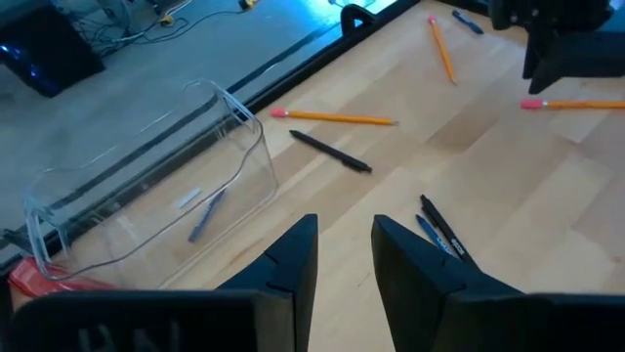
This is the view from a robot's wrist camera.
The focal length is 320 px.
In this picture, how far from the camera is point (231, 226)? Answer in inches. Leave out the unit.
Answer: 16.0
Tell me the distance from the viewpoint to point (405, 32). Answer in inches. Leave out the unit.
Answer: 23.1
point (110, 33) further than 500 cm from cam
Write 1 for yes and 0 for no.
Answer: 0
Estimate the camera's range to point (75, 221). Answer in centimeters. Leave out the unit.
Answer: 43.5
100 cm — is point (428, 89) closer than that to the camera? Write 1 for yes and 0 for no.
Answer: 1
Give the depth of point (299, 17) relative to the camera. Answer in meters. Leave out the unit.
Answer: 2.412
